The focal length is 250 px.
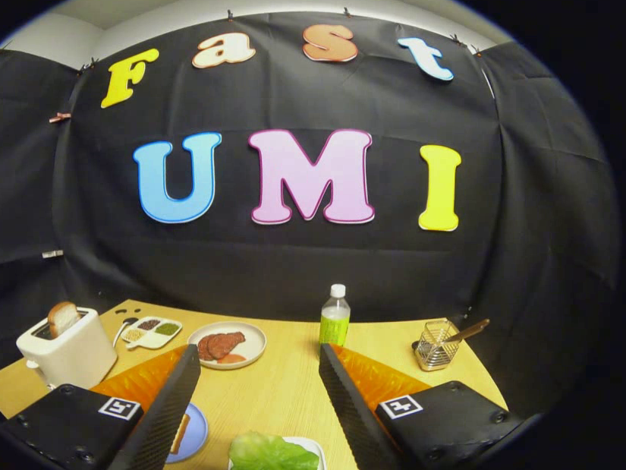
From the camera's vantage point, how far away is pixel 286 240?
28.20 inches

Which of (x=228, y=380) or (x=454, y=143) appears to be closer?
(x=228, y=380)

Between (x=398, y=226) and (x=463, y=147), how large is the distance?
39.6 cm

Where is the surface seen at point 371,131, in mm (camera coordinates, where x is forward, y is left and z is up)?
(661, -183, 343)

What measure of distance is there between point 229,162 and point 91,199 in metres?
0.64

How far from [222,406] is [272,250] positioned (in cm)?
50.1

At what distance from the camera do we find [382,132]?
66.0 cm

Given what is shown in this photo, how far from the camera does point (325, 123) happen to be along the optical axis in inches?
25.85

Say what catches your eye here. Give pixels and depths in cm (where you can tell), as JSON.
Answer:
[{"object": "leafy greens", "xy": [273, 462]}, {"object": "glossy white plastic toaster", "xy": [70, 353], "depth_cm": 22.3}, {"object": "bottle", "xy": [335, 317], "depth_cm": 47.7}, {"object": "wall", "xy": [0, 192]}, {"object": "holder", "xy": [437, 345], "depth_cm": 45.4}, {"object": "table", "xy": [273, 397], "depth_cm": 38.2}]

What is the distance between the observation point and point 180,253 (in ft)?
2.40

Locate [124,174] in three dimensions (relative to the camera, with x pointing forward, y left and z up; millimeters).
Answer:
(684, 663, 269)

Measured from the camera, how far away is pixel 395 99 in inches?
25.19

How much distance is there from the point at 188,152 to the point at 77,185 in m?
0.61

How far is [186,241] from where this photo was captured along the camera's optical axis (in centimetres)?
72.4

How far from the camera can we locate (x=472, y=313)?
760 mm

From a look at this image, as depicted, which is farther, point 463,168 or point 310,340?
point 463,168

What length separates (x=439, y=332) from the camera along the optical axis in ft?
1.74

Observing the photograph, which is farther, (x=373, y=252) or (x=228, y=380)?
(x=373, y=252)
